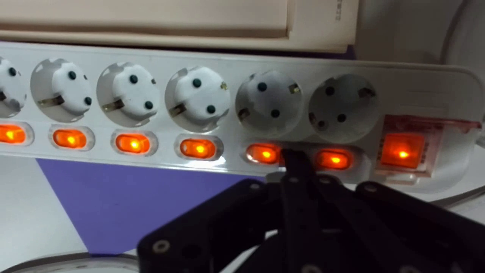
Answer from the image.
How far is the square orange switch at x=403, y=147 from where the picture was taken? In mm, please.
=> 163mm
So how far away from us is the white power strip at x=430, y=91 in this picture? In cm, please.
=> 15.2cm
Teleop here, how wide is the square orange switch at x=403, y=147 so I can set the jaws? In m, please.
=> 0.023m
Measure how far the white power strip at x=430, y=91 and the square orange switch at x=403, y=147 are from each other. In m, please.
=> 0.034m
